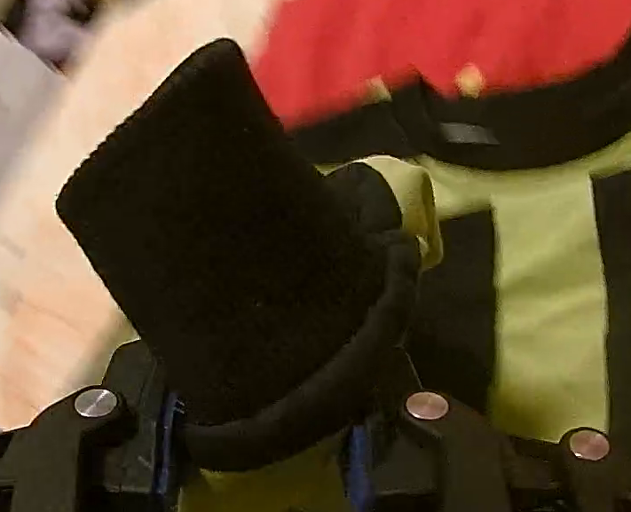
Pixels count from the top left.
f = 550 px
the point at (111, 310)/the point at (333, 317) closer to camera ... the point at (333, 317)
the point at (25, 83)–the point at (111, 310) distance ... 1410 millimetres
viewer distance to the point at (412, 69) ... 284 millimetres
